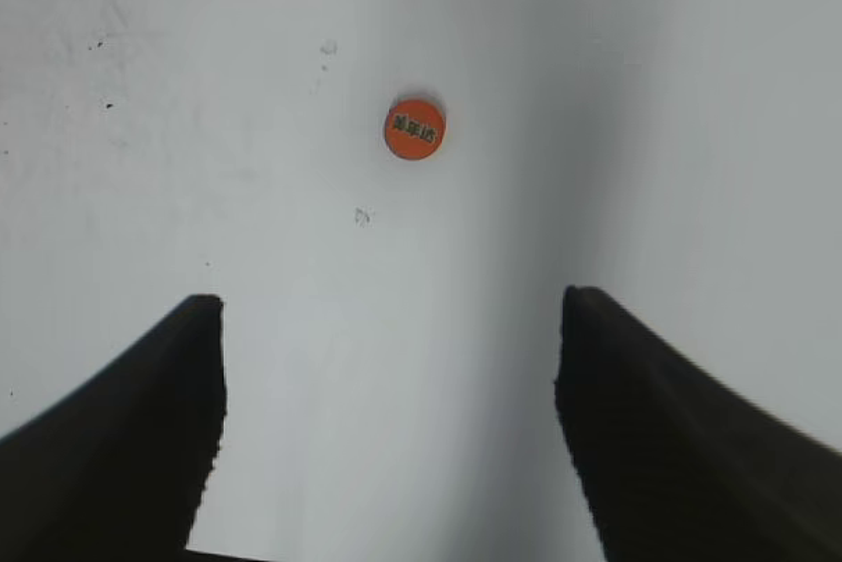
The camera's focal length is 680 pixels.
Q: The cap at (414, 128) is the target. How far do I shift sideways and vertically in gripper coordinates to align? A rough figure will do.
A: 1 cm to the right, 3 cm down
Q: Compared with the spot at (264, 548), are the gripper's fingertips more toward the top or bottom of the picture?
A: top
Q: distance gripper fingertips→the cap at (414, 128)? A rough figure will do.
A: 21 cm
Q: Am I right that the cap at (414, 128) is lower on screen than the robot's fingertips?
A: no
